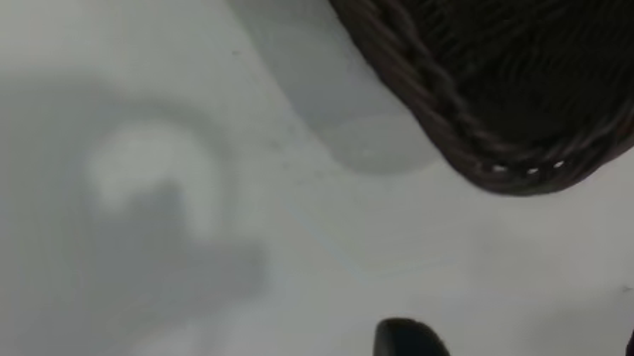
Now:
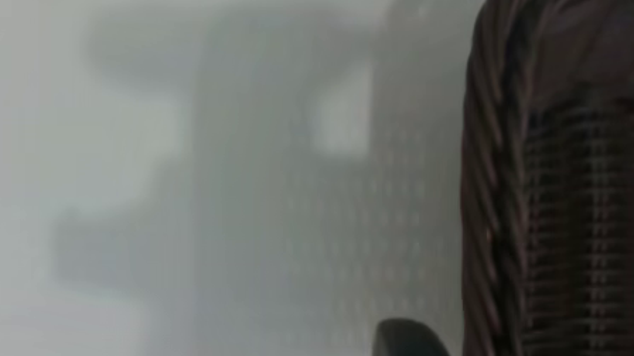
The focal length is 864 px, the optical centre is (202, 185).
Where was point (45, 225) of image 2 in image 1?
out of view
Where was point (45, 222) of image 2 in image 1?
out of view
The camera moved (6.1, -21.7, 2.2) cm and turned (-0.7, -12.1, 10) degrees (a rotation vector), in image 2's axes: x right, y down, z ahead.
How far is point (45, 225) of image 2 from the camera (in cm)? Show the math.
Same point in image 1: out of view, so can't triangulate
Estimated depth ≈ 32.8 cm
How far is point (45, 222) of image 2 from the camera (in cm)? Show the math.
Same point in image 1: out of view, so can't triangulate
Estimated depth ≈ 32.8 cm
